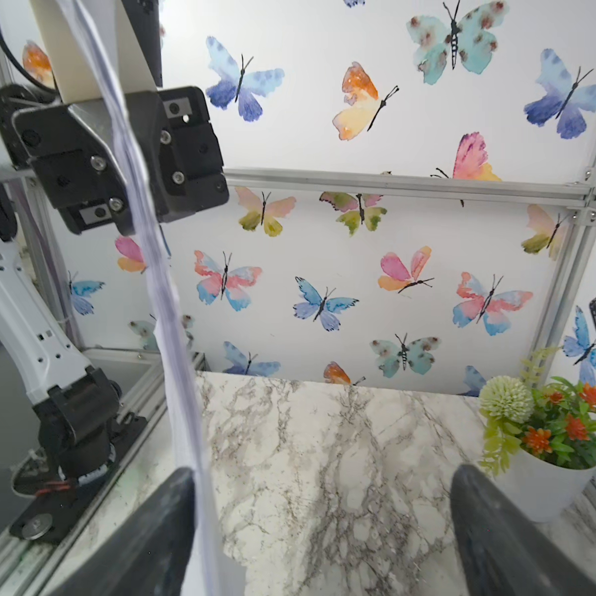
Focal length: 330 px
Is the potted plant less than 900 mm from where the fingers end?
yes
